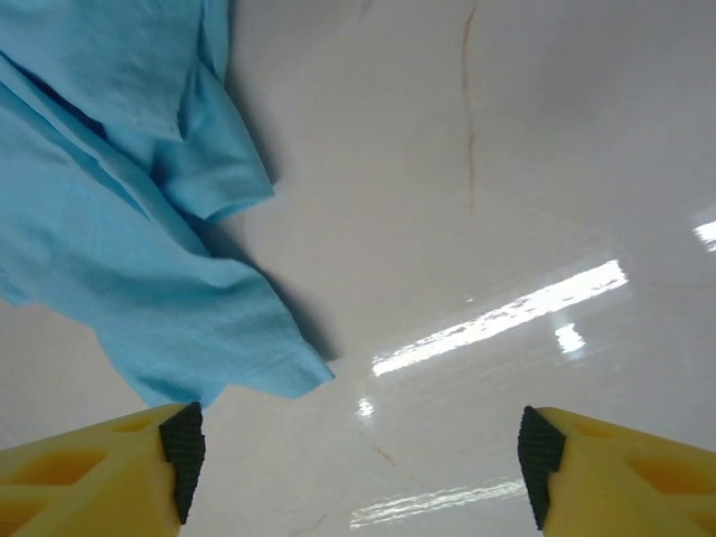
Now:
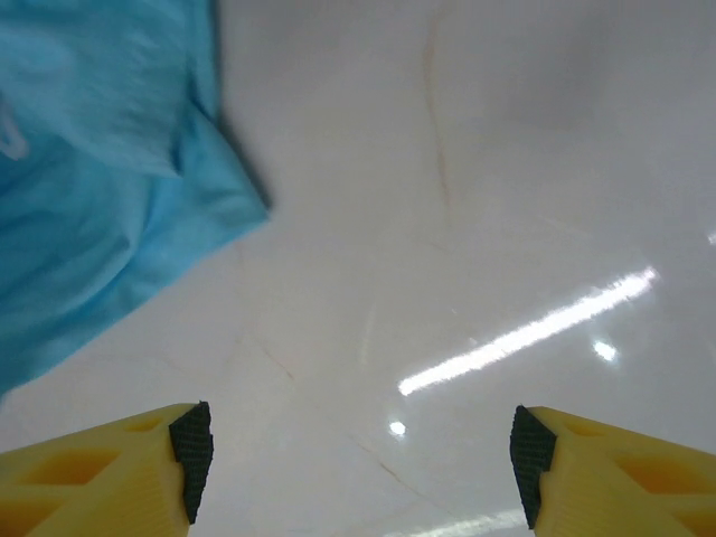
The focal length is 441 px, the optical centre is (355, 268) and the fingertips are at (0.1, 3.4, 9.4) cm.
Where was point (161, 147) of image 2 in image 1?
[167, 109]
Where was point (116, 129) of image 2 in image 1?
[116, 83]
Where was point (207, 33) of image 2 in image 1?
out of view
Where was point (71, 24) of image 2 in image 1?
out of view
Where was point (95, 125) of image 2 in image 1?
[92, 77]
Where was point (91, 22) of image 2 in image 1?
out of view
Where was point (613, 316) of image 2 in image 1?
[590, 306]
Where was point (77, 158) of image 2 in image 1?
[71, 111]
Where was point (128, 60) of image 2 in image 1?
[131, 6]
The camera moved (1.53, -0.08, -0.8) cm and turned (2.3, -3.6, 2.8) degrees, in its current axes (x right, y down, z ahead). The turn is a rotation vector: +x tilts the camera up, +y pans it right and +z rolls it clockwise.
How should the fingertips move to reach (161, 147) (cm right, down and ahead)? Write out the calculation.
In image 1: (167, 109)
Lens distortion: small
Without the rotation = (167, 109) rotated by (-2.3, 3.6, -2.8) degrees = (194, 141)
Parallax in x = 194 - 161 = 33 px
Pixels from centre = 194 - 355 = -161 px
Depth = (focal length * move right - pixels from centre * move ahead) / parallax = (441 * 1.53 - (-161) * (-0.8)) / 33 = (674.73 - 128.8) / 33 = 545.93 / 33 = 16.5 cm
Right of the camera = (x - centre x) * depth / focal length = (161 - 355) * 16.5 / 441 = -7.3 cm
Down from the camera = (y - centre y) * depth / focal length = (147 - 268) * 16.5 / 441 = -4.5 cm
Offset = (right, down, depth) - fingertips = (-7.3, -4.5, 16.5) - (0.1, 3.4, 9.4) = (-7.4, -7.9, 7.1) cm
Between the fingers? no
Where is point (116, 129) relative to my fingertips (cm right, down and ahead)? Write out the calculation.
In image 1: (116, 83)
Lens distortion: small
Without the rotation = (116, 83) rotated by (-2.3, 3.6, -2.8) degrees = (146, 119)
Parallax in x = 146 - 116 = 30 px
Pixels from centre = 146 - 355 = -209 px
Depth = (focal length * move right - pixels from centre * move ahead) / parallax = (441 * 1.53 - (-209) * (-0.8)) / 30 = (674.73 - 167.2) / 30 = 507.53 / 30 = 16.9 cm
Right of the camera: about -9.3 cm
Down from the camera: about -5.4 cm
Offset = (right, down, depth) - fingertips = (-9.3, -5.4, 16.9) - (0.1, 3.4, 9.4) = (-9.4, -8.8, 7.5) cm
Between the fingers? no
